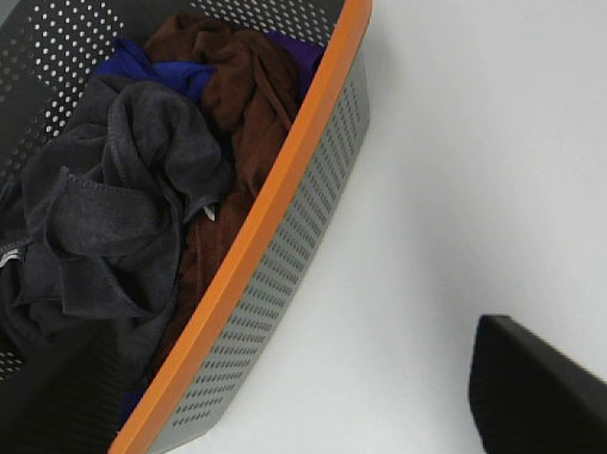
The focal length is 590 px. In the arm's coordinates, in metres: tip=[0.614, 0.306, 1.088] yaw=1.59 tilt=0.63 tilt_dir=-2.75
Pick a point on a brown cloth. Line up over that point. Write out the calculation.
Brown cloth: pixel (249, 103)
Where the gripper would land: (400, 344)
Error right in the image ≈ -0.110 m
Error up in the image ≈ 0.187 m
Image right, in the arm's axes = (cos(yaw), sin(yaw)) = (cos(1.59), sin(1.59)) = (-0.019, 1.000)
Image up, in the arm's axes = (-sin(yaw), cos(yaw)) = (-1.000, -0.019)
Move = error right × image right + error up × image up = -0.110 × (-0.019, 1.000) + 0.187 × (-1.000, -0.019) = (-0.185, -0.114) m
Target = tip + move = (0.614, 0.306) + (-0.185, -0.114) = (0.429, 0.192) m
Distance to move = √((-0.185)² + (-0.114)²) = 0.217 m
Already lined up (within 0.02 m)? 0.217 ≥ 0.02, so no
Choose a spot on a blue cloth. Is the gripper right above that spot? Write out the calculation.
Blue cloth: pixel (189, 79)
Where the gripper would land: (400, 344)
Error right in the image ≈ -0.160 m
Error up in the image ≈ 0.209 m
Image right, in the arm's axes = (cos(yaw), sin(yaw)) = (cos(1.59), sin(1.59)) = (-0.019, 1.000)
Image up, in the arm's axes = (-sin(yaw), cos(yaw)) = (-1.000, -0.019)
Move = error right × image right + error up × image up = -0.160 × (-0.019, 1.000) + 0.209 × (-1.000, -0.019) = (-0.206, -0.164) m
Target = tip + move = (0.614, 0.306) + (-0.206, -0.164) = (0.408, 0.142) m
Distance to move = √((-0.206)² + (-0.164)²) = 0.263 m
Lined up (within 0.02 m)? 0.263 ≥ 0.02, so no
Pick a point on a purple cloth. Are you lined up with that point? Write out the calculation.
Purple cloth: pixel (308, 55)
Where the gripper would land: (400, 344)
Error right in the image ≈ -0.065 m
Error up in the image ≈ 0.228 m
Image right, in the arm's axes = (cos(yaw), sin(yaw)) = (cos(1.59), sin(1.59)) = (-0.019, 1.000)
Image up, in the arm's axes = (-sin(yaw), cos(yaw)) = (-1.000, -0.019)
Move = error right × image right + error up × image up = -0.065 × (-0.019, 1.000) + 0.228 × (-1.000, -0.019) = (-0.227, -0.069) m
Target = tip + move = (0.614, 0.306) + (-0.227, -0.069) = (0.387, 0.237) m
Distance to move = √((-0.227)² + (-0.069)²) = 0.237 m
Lined up (within 0.02 m)? 0.237 ≥ 0.02, so no
